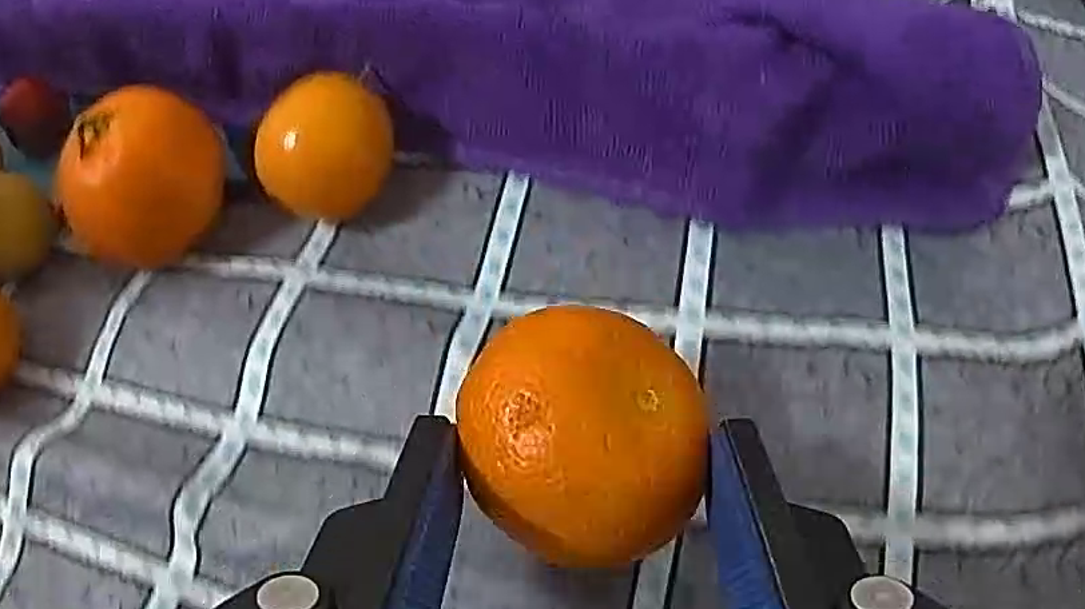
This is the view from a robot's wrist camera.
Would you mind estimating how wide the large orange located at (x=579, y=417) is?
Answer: 3.4 centimetres
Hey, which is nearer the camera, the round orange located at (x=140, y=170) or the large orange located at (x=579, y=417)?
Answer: the large orange
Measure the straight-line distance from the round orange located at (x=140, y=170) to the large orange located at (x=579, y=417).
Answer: 11.7 centimetres
